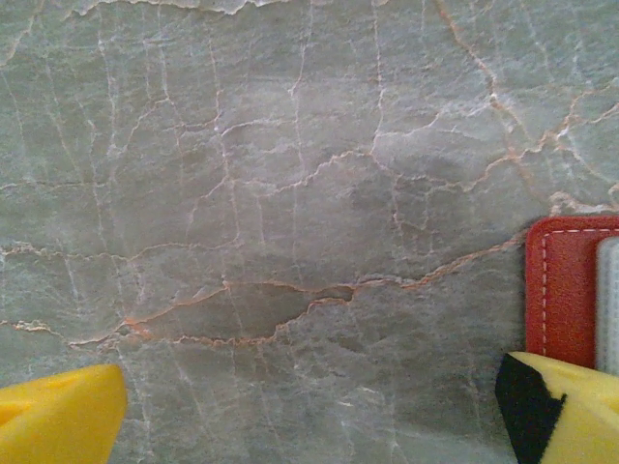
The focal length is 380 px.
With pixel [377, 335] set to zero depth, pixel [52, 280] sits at 25 millimeters.
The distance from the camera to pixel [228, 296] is 112 millimeters.
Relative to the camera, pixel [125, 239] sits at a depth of 119 millimeters.
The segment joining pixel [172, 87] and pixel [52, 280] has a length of 77 millimeters.
